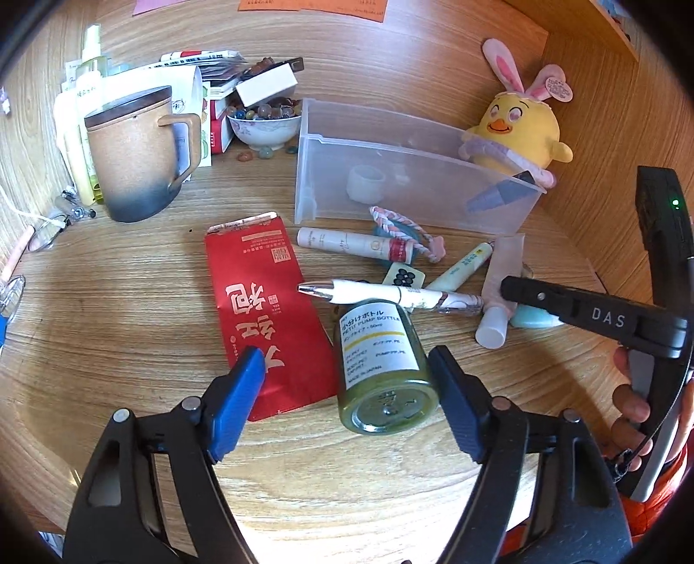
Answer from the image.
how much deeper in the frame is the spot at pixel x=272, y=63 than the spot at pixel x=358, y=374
14.6 cm
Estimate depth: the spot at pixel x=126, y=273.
15.3 cm
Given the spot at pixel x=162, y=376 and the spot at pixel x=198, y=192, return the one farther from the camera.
The spot at pixel x=198, y=192
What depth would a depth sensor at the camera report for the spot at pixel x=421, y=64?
30.8 cm
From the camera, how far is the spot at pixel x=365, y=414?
9.7 cm
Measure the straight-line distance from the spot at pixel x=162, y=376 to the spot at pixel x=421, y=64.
49.2 cm
